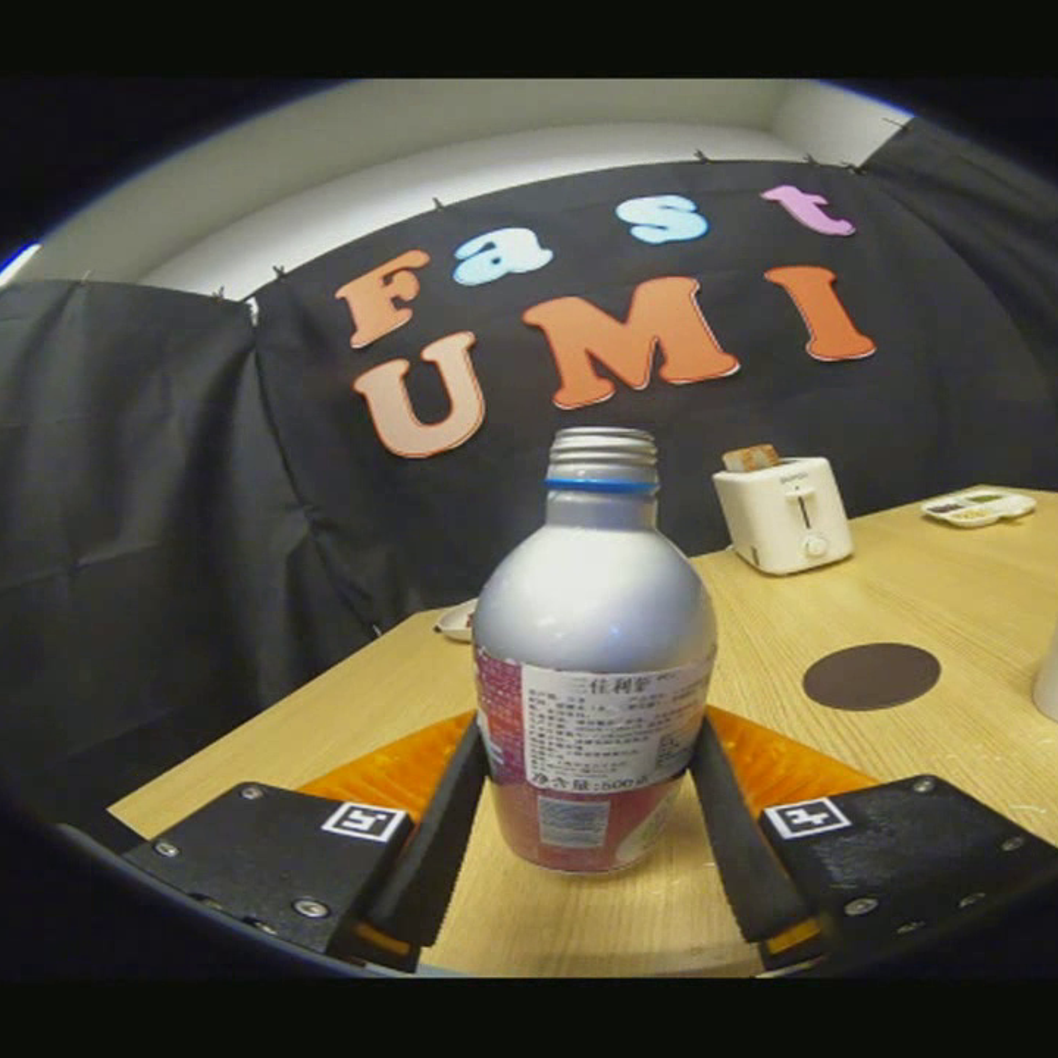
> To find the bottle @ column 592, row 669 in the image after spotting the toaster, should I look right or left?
Left.
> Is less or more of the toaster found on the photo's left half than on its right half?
Less.
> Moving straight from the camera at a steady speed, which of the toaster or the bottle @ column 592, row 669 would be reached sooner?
The bottle.
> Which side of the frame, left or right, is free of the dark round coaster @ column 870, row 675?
Left.
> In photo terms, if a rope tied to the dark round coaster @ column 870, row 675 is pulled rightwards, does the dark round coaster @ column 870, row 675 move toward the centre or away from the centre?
Away from the centre.
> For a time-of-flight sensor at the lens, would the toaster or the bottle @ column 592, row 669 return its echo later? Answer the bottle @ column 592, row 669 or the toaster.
The toaster.
